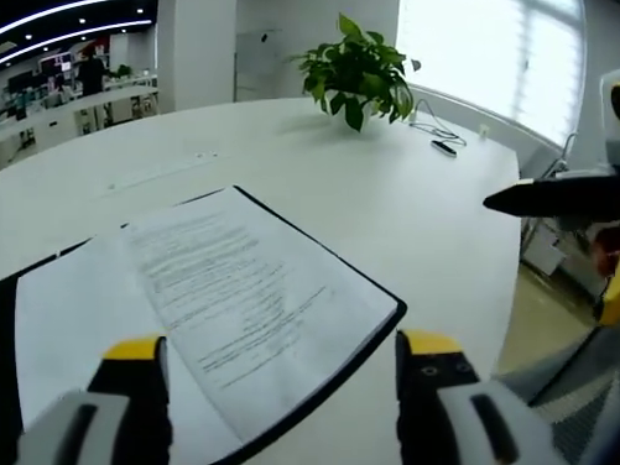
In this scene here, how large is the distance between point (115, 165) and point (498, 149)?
1675 millimetres

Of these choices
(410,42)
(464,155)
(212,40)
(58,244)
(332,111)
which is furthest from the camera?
(212,40)

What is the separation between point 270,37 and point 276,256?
10.813 ft

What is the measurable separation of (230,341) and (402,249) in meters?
0.24

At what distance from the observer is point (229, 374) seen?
0.551 feet

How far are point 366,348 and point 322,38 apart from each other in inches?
113.31

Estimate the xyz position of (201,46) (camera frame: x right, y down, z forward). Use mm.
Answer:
(-1069, -1911, 1997)

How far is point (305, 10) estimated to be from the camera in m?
2.11

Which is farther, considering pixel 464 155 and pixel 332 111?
pixel 464 155

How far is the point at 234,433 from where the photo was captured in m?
0.13

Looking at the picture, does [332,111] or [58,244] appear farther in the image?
[332,111]

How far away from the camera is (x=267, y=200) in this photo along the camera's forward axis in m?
0.39

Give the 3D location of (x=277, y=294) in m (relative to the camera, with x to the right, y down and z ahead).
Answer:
(-0.029, 0.058, 0.237)

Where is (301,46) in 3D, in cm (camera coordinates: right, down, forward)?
(-4.1, -204.7, 234.8)

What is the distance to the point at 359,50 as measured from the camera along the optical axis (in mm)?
628

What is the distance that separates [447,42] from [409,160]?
1.87 meters

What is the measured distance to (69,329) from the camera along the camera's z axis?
155 mm

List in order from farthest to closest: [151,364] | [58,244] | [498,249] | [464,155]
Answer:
[464,155] → [498,249] → [58,244] → [151,364]

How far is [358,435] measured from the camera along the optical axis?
0.483 ft

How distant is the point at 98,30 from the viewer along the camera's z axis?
2961mm

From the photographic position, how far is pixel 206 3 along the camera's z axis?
1705 millimetres

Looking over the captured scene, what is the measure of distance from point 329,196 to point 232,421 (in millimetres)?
349

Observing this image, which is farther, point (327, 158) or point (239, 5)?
point (239, 5)
